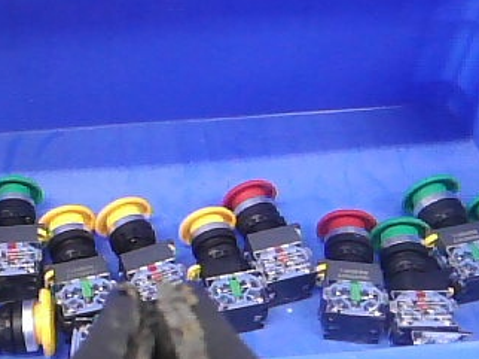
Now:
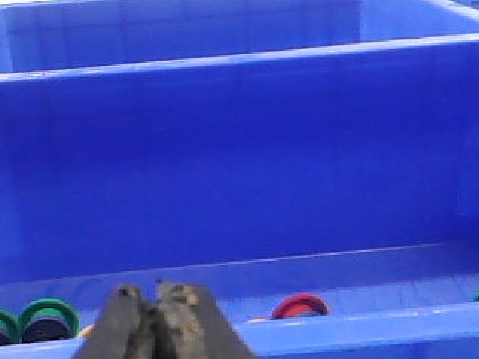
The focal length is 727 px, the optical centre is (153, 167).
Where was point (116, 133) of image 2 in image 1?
[80, 0]
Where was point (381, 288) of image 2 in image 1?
[330, 156]
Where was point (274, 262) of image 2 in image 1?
[232, 121]
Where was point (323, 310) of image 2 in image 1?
[273, 194]
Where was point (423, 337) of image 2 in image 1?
out of view
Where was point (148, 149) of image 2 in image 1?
[113, 16]
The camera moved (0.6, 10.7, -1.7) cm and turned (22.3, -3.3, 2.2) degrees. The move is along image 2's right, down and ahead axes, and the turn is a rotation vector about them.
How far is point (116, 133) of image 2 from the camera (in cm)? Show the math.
In image 1: (80, 0)
Lens distortion: small
Without the rotation = (80, 0) rotated by (-22.3, 3.3, -2.2) degrees = (122, 289)
Shift in y = 289 - 133 = 156 px
Pixels from centre = 289 - 167 = 122 px
Depth = (focal length * move down - pixels from centre * move ahead) / shift = (727 * 10.7 - 122 * (-1.7)) / 156 = (7778.9 - (-207.4)) / 156 = 7986.3 / 156 = 51.2 cm
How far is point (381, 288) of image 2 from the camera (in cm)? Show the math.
In image 1: (330, 156)
Lens distortion: small
Without the rotation = (330, 156) rotated by (-22.3, 3.3, -2.2) degrees = (395, 446)
Shift in y = 446 - 288 = 158 px
Pixels from centre = 446 - 167 = 279 px
Depth = (focal length * move down - pixels from centre * move ahead) / shift = (727 * 10.7 - 279 * (-1.7)) / 158 = (7778.9 - (-474.3)) / 158 = 8253.2 / 158 = 52.2 cm
